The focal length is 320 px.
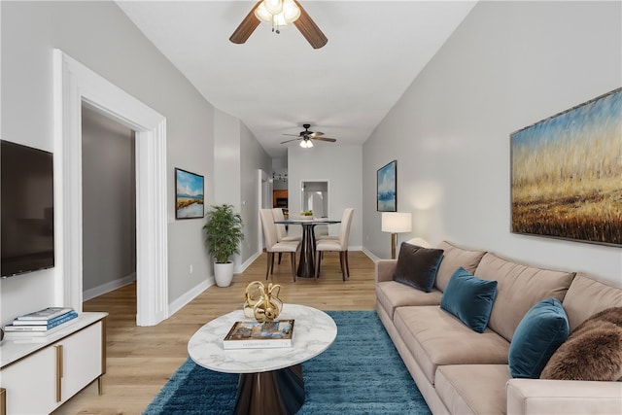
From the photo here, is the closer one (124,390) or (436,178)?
(124,390)

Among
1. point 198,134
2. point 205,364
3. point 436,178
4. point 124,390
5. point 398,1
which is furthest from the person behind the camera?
point 198,134

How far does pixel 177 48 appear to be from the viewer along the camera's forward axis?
322 cm

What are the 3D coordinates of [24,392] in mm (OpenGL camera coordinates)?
(-1299, -838, -1435)

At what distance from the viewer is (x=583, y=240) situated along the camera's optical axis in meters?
1.57

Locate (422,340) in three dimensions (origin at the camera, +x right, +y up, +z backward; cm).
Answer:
(65, -77, -183)

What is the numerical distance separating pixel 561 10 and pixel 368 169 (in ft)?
18.8

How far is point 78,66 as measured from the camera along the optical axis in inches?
85.0

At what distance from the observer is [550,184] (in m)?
1.80

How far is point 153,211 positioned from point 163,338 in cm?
124

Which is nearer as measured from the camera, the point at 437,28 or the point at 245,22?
the point at 245,22

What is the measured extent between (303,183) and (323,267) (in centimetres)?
310

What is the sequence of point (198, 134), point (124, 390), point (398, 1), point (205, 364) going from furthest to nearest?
point (198, 134) > point (398, 1) > point (124, 390) > point (205, 364)

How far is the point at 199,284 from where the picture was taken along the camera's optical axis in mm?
4387

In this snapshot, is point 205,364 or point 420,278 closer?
point 205,364

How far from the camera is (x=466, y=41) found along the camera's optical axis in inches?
107

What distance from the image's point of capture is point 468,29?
268 cm

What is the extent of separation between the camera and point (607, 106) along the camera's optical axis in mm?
1423

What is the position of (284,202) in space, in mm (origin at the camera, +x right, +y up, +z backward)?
(-1075, 196, -12719)

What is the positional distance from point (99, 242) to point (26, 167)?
3.23m

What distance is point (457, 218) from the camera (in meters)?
2.97

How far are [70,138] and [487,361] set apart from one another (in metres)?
2.79

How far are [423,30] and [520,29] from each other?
103 centimetres
